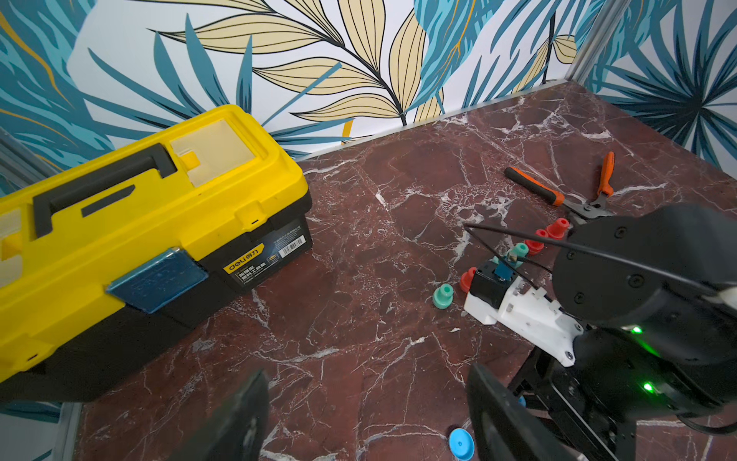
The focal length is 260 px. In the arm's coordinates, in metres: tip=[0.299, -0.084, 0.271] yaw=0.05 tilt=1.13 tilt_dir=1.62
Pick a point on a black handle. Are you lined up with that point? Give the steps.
Black handle: at (149, 159)
Going straight down, the gripper lands at: (368, 421)
Gap right in the picture ≈ -0.251 m
Gap up in the picture ≈ 0.225 m
Picture right, in the arm's axes = (cos(yaw), sin(yaw)) = (cos(0.05), sin(0.05)) = (0.999, 0.050)
Picture up, in the arm's axes = (-sin(yaw), cos(yaw)) = (-0.050, 0.999)
Move = gap right × picture right + gap up × picture up = -0.251 × (0.999, 0.050) + 0.225 × (-0.050, 0.999) = (-0.262, 0.212) m
New position = tip + move = (0.299, -0.084) + (-0.262, 0.212) = (0.037, 0.128) m
Distance to move = √((-0.262)² + 0.212²) = 0.337 m
Lined up (within 0.02 m)? 0.337 ≥ 0.02, so no
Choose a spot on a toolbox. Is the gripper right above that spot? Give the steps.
Toolbox: at (152, 232)
Going straight down, the gripper lands at: (368, 421)
Gap right in the picture ≈ -0.201 m
Gap up in the picture ≈ 0.127 m
Picture right, in the arm's axes = (cos(yaw), sin(yaw)) = (cos(0.05), sin(0.05)) = (0.999, 0.050)
Picture up, in the arm's axes = (-sin(yaw), cos(yaw)) = (-0.050, 0.999)
Move = gap right × picture right + gap up × picture up = -0.201 × (0.999, 0.050) + 0.127 × (-0.050, 0.999) = (-0.207, 0.117) m
New position = tip + move = (0.299, -0.084) + (-0.207, 0.117) = (0.092, 0.033) m
Distance to move = √((-0.207)² + 0.117²) = 0.238 m
Lined up (within 0.02 m)? 0.238 ≥ 0.02, so no
